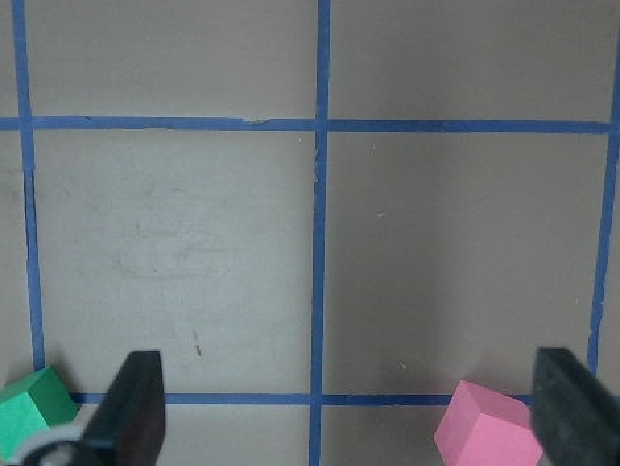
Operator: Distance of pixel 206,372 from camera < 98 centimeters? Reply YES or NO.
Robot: YES
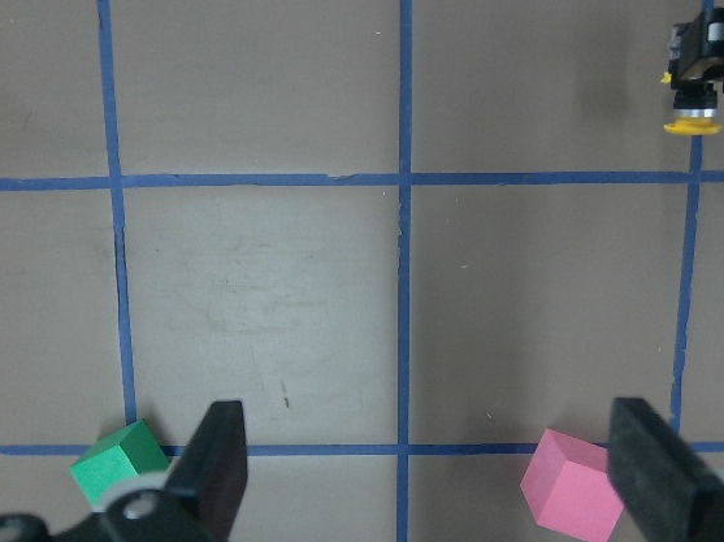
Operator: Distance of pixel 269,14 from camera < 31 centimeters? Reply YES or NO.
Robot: NO
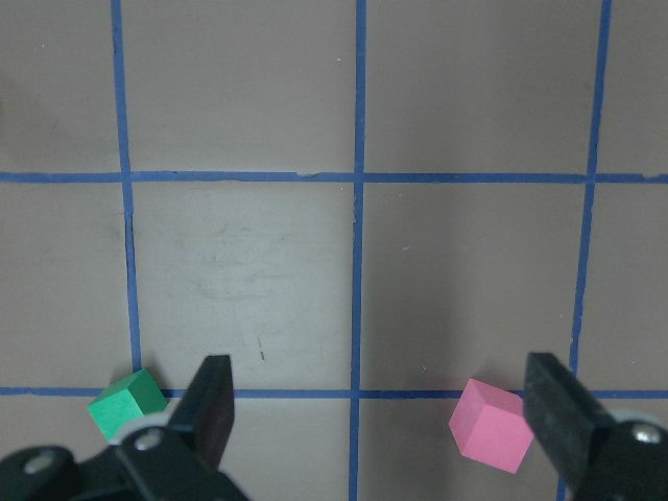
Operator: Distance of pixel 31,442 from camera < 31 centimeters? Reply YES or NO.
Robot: NO
